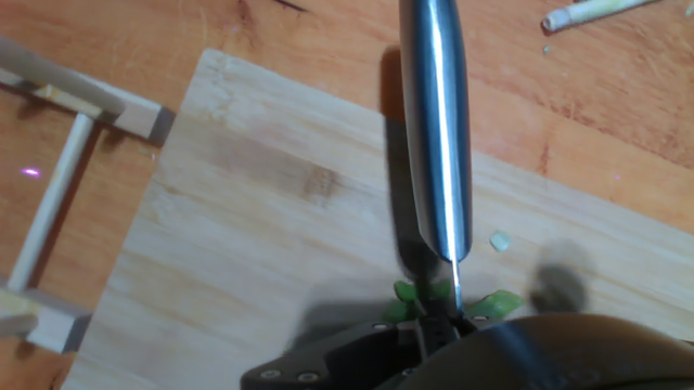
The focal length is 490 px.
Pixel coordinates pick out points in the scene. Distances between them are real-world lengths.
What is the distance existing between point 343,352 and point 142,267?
0.542 ft

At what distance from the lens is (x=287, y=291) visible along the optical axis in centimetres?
24.5

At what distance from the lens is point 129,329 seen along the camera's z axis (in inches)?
9.67

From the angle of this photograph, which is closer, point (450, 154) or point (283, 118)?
point (450, 154)

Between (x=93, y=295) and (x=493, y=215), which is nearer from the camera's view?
(x=493, y=215)

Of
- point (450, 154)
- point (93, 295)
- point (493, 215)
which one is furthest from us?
point (93, 295)

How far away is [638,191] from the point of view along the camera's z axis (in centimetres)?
26.3

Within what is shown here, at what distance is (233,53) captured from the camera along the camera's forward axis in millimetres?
274

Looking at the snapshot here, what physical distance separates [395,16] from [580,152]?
12.5cm

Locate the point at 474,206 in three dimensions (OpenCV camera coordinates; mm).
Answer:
(60, 5, 246)

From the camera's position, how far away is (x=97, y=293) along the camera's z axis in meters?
0.266

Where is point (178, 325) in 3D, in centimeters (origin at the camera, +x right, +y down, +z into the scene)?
(-8.8, 6.4, 24.5)

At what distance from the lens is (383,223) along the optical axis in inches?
9.73

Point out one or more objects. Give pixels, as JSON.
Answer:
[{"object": "green garlic", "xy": [436, 293]}]

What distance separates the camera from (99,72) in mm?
276

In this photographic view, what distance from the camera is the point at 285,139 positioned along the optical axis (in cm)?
25.2

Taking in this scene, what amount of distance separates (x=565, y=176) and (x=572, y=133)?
0.023m

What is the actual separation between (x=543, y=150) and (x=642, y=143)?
0.053m
